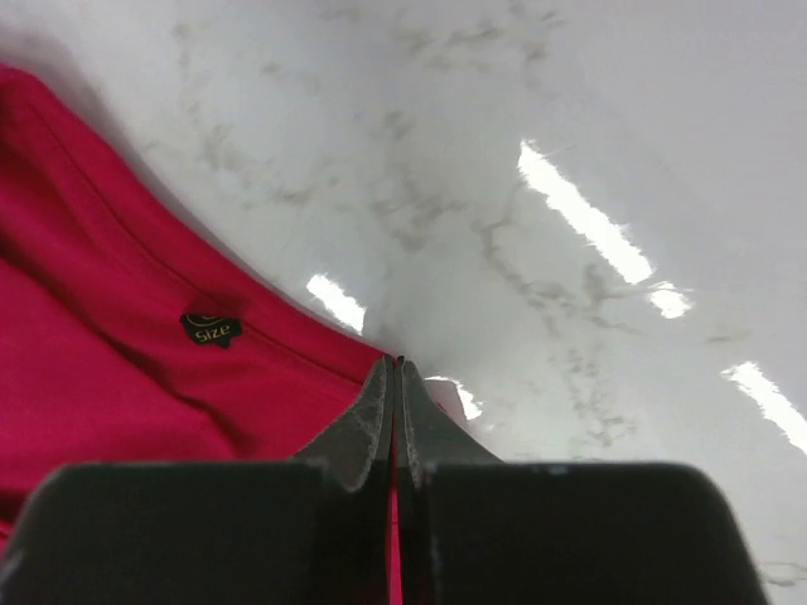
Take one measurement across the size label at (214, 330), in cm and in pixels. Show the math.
Real span ≈ 1.7 cm
Opposite edges: (183, 327), (241, 334)
Span in the image = √((241 - 183)² + (334 - 327)²) = 58 px
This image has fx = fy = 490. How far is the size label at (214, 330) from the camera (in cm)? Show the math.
Distance from the camera = focal length × real span / span in the image = 490 × 1.7 / 58 = 14.4 cm
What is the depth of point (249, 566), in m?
0.030
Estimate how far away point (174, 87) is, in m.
0.129
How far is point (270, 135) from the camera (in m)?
0.131
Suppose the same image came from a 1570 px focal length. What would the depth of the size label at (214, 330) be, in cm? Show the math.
Distance from the camera = focal length × real span / span in the image = 1570 × 1.7 / 58 = 46.0 cm
